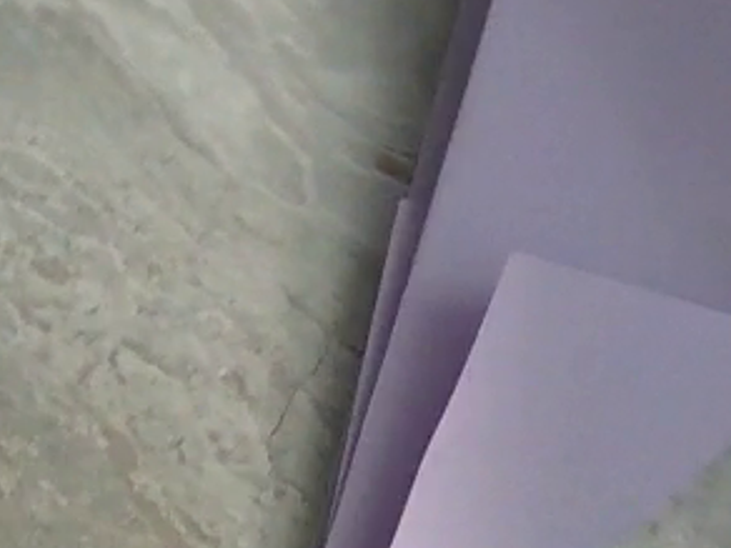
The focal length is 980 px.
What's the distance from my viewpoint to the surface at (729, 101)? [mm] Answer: 178 mm.
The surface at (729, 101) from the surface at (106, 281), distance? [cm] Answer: 11.2 cm.
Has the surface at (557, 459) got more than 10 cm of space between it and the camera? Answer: Yes.
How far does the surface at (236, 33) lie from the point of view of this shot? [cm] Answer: 14.4 cm.
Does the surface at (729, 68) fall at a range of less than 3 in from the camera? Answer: No.
